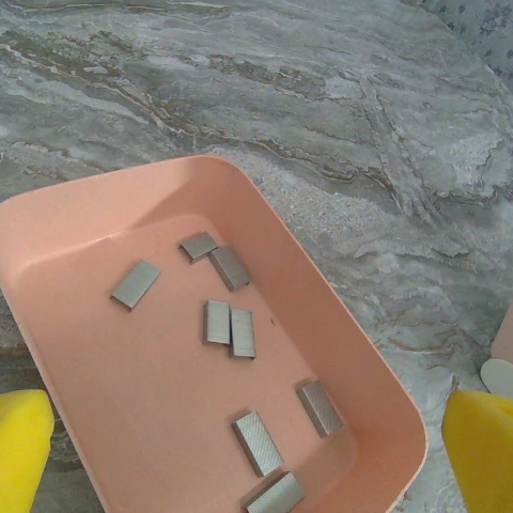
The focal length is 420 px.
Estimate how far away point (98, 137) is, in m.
0.26
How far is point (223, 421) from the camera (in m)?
0.20
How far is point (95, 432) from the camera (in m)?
0.17
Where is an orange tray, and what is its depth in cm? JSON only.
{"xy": [149, 400], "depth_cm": 18.9}
